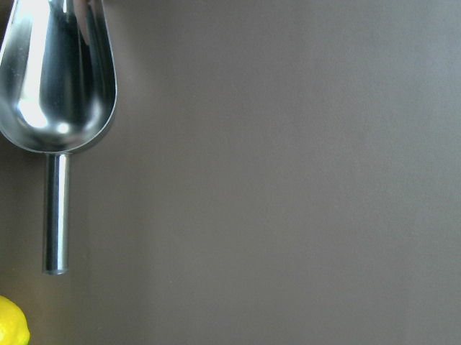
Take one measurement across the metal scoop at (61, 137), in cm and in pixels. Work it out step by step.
Real size ≈ 7.2 cm
Edges: (6, 137), (101, 137)
Apparent size = 101 - 6 = 95 px
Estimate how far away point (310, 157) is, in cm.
32.1
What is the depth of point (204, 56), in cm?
30.6
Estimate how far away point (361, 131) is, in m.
0.322
